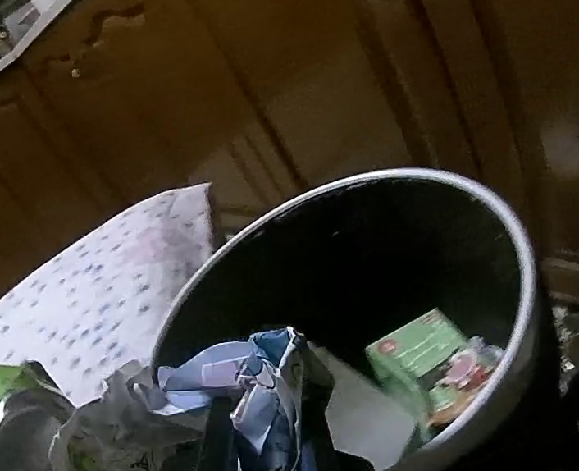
[request] If you stretched a string from point (525, 311) straight to point (134, 326), how long would it be, in metres? Tell me briefly.
[reply] Straight-line distance, point (525, 311) to point (134, 326): 0.262 m.
[request] I want to know how far point (119, 413) is from the camera. Report lengths in metres. Answer in a sentence.
[reply] The camera is separated from point (119, 413) by 0.119 m.
[request] How far away does point (351, 441) sit from the point where this was shot, in metres? Answer in a sentence.
[reply] The distance between the lens and point (351, 441) is 0.236 m.
[request] Need depth of point (148, 221) from the camera. Report lengths in metres. Answer in a sentence.
[reply] The camera is separated from point (148, 221) by 0.481 m.
[request] am i right that point (164, 123) is further from camera than point (134, 326)
Yes or no?
[reply] yes
